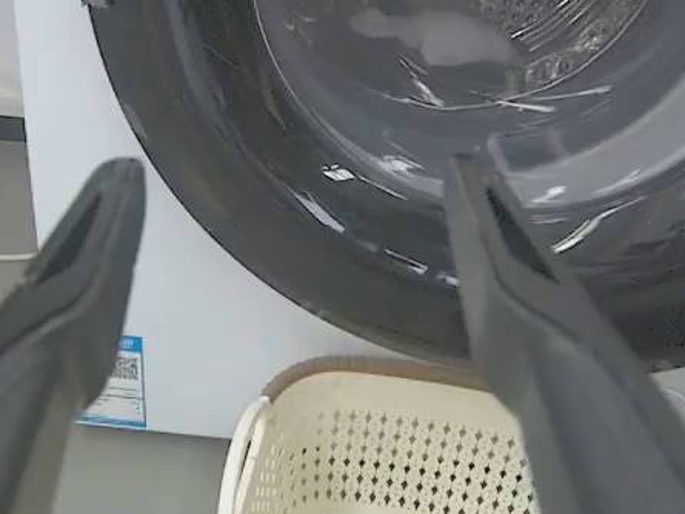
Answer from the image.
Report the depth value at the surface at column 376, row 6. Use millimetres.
495 mm
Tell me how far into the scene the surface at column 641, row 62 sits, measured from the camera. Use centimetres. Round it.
49 cm
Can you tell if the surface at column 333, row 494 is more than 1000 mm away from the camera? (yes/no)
no
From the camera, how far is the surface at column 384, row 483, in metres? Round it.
0.69 m
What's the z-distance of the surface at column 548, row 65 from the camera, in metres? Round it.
0.51 m
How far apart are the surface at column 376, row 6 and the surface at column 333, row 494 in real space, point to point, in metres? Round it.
0.42 m
